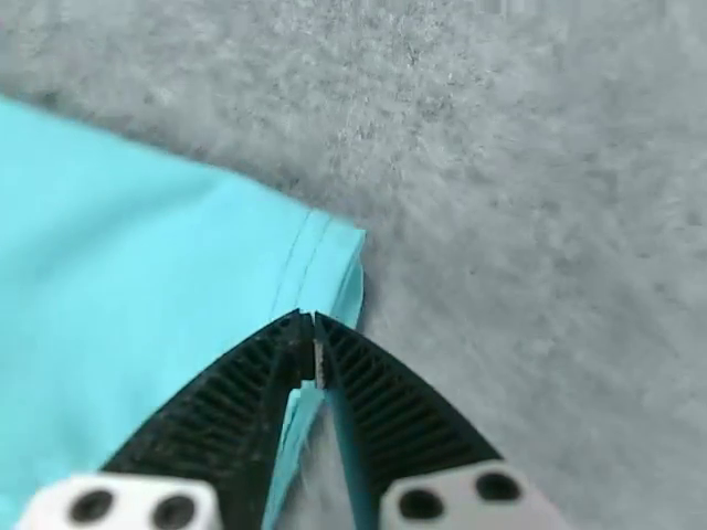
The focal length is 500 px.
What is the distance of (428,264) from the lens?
0.206 meters

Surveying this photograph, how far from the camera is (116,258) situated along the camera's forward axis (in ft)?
0.575

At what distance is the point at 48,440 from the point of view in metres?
0.176

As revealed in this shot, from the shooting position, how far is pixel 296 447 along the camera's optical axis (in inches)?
7.71

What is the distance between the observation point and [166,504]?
0.238ft

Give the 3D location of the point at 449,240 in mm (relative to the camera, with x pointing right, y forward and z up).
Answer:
(42, 207, 7)

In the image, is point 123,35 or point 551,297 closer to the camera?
point 123,35

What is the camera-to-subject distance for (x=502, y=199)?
8.26 inches

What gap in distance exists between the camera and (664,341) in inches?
9.23

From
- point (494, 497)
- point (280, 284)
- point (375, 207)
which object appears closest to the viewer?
point (494, 497)

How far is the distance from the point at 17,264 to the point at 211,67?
3.79 inches

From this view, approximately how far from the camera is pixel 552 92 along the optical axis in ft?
0.687

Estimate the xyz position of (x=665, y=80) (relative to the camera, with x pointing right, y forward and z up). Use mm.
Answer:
(139, 219, 77)

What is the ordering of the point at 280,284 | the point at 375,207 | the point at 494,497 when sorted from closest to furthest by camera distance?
the point at 494,497, the point at 280,284, the point at 375,207

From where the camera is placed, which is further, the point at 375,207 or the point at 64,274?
the point at 375,207

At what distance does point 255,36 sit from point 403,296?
4.51 inches

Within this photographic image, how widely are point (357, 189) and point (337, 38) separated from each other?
0.058m

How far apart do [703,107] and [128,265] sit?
0.250m

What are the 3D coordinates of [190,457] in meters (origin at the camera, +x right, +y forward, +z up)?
(-0.026, 0.083, -0.033)

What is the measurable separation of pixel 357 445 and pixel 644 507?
0.736ft

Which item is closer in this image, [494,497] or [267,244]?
[494,497]

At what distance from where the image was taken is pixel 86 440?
175mm

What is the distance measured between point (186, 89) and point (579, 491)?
242 millimetres
